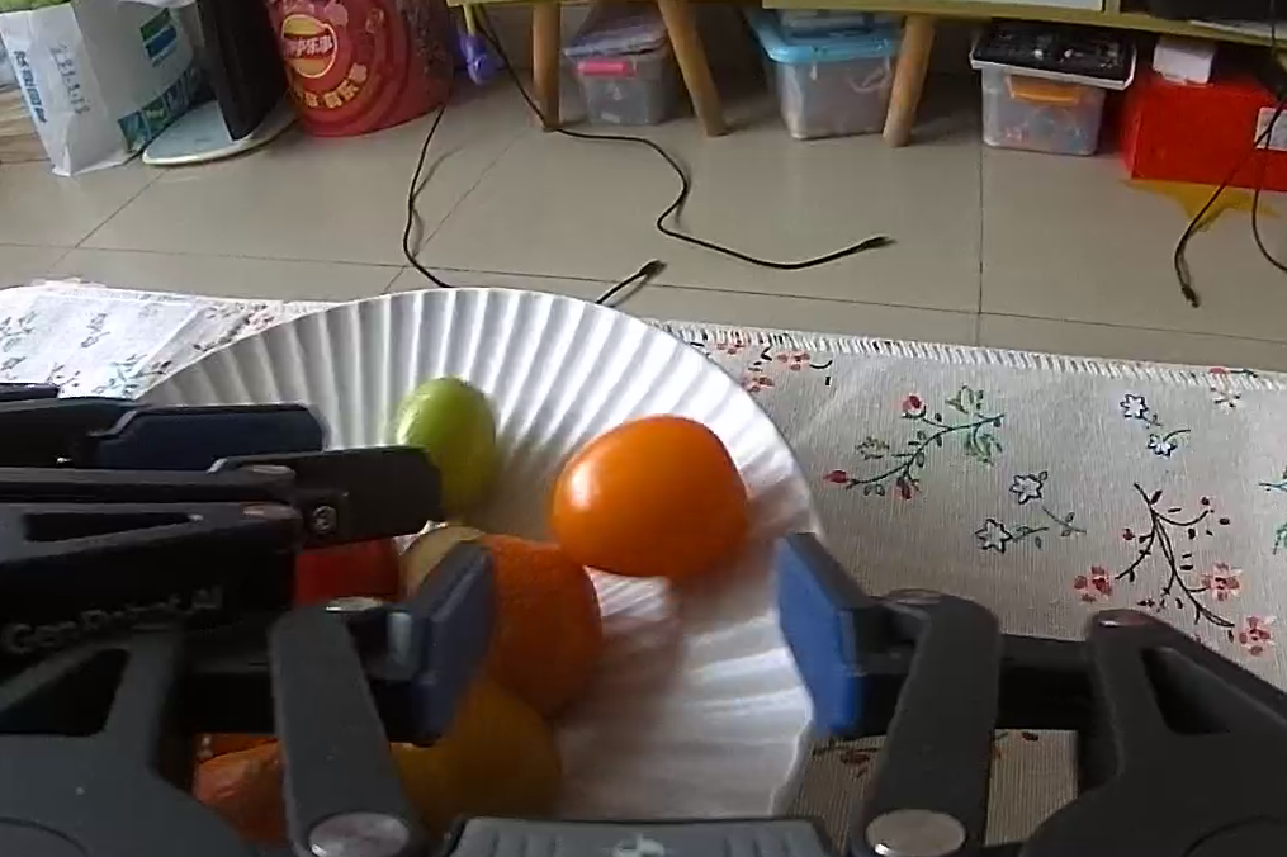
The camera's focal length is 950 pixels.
The orange tomato measures 0.038 m across.
In this image, the depth of the floral cloth is roughly 0.216 m.
Taking depth into account, the white fluted paper plate near (567, 354) and the orange tomato near (652, 495) are 0.076 m apart.
